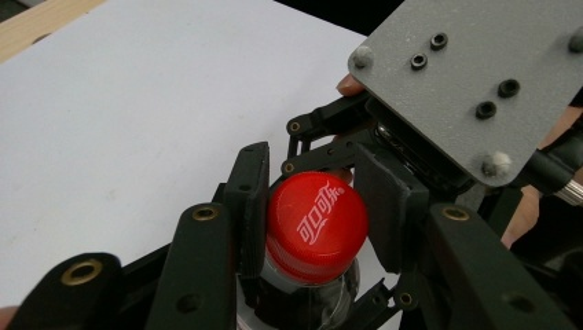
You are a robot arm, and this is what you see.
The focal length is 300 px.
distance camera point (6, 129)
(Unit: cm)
approximately 29.1cm
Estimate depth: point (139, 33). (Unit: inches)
approximately 15.4in
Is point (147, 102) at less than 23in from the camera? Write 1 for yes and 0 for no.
1
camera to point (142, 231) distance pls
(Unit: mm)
approximately 262mm
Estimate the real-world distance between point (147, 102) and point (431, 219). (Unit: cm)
approximately 33.8cm
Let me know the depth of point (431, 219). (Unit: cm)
approximately 7.3cm
